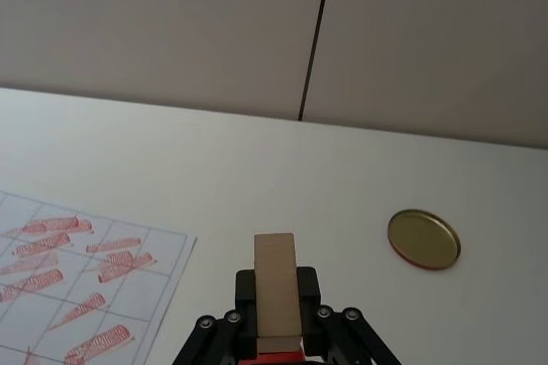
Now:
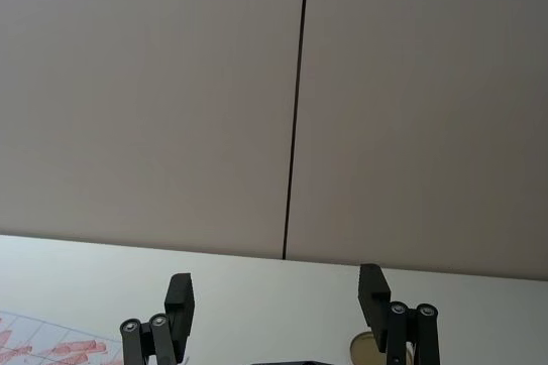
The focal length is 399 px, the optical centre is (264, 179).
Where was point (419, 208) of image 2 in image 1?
[479, 63]
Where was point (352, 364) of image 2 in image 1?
[390, 248]
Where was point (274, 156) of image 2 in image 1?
out of view
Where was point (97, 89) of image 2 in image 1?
out of view
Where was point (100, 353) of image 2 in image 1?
[85, 233]
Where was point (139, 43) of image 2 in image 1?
out of view
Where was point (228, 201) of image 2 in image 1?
[236, 43]
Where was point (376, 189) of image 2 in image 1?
[433, 34]
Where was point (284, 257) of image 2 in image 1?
[300, 117]
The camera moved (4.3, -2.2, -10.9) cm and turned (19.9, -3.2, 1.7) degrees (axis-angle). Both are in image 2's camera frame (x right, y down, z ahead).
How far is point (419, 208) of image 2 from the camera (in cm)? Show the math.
In image 1: (479, 63)
Lens distortion: small
With the camera's turn undone = (479, 63) rotated by (-19.9, 3.2, -1.7) degrees = (498, 197)
Shift in x = 498 - 419 = 79 px
Pixels from centre = 498 - 264 = 234 px
Depth = (focal length · move right - pixels from centre · move ahead) / shift = (399 · 4.3 - 234 · (-10.9)) / 79 = (1715.7 - (-2550.6)) / 79 = 4266.3 / 79 = 54.0 cm
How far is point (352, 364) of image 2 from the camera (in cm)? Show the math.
In image 1: (390, 248)
Lens distortion: small
With the camera's turn undone = (390, 248) rotated by (-19.9, 3.2, -1.7) degrees = (439, 405)
Shift in x = 439 - 352 = 87 px
Pixels from centre = 439 - 264 = 175 px
Depth = (focal length · move right - pixels from centre · move ahead) / shift = (399 · 4.3 - 175 · (-10.9)) / 87 = (1715.7 - (-1907.5)) / 87 = 3623.2 / 87 = 41.6 cm
